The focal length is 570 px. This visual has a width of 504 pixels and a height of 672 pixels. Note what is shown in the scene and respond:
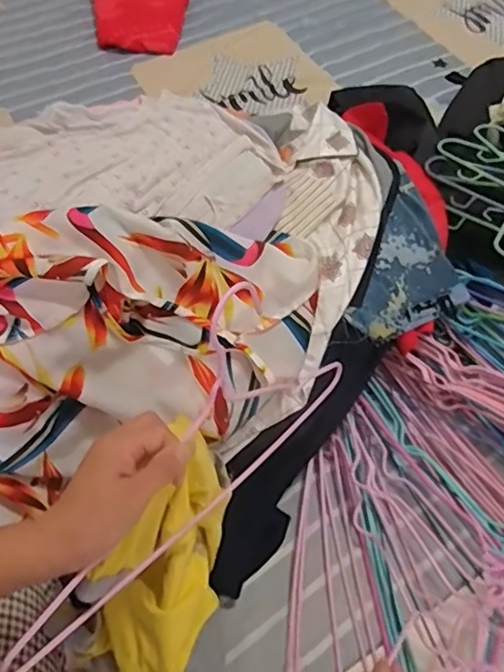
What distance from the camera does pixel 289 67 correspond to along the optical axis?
1.074m

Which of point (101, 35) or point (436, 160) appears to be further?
point (101, 35)

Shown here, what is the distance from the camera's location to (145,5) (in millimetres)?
1099

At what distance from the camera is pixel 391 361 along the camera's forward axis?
777 millimetres

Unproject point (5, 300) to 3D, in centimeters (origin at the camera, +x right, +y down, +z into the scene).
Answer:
(-23.4, -3.5, 51.2)

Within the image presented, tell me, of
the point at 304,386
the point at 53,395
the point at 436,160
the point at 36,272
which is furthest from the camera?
the point at 436,160

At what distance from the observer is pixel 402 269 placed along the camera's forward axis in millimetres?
717

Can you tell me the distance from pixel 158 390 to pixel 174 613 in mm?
206

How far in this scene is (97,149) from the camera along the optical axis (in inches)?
22.76

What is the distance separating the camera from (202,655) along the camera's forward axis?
567 millimetres

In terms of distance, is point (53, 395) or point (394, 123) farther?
point (394, 123)

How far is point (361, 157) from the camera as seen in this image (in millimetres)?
702

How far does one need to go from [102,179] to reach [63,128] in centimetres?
9.7

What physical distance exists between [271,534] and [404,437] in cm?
19.0

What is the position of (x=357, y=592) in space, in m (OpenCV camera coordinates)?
(0.105, 0.264, 0.669)

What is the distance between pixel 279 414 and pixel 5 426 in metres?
0.295

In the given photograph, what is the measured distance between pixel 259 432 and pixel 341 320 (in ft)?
0.520

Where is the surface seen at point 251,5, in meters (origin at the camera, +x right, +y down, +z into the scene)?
(-0.001, -0.740, 1.177)

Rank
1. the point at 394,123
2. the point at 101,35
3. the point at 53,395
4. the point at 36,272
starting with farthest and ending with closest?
the point at 101,35
the point at 394,123
the point at 53,395
the point at 36,272

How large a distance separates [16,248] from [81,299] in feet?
0.258

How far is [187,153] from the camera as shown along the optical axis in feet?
1.996

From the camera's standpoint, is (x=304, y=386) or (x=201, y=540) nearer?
(x=201, y=540)

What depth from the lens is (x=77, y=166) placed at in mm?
563
